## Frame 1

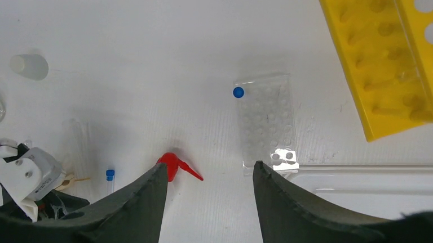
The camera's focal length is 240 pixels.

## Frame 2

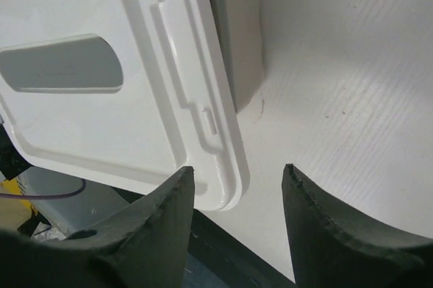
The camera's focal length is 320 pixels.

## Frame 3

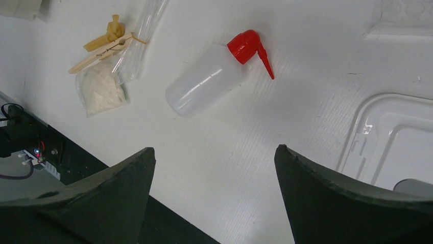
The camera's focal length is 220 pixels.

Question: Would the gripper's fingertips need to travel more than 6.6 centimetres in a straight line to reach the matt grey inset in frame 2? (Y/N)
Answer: Y

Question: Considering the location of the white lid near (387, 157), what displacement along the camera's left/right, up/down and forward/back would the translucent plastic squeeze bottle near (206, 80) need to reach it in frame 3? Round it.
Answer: Right by 22 centimetres, down by 10 centimetres, back by 3 centimetres

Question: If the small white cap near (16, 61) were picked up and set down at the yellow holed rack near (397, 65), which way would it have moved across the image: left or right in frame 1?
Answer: Right

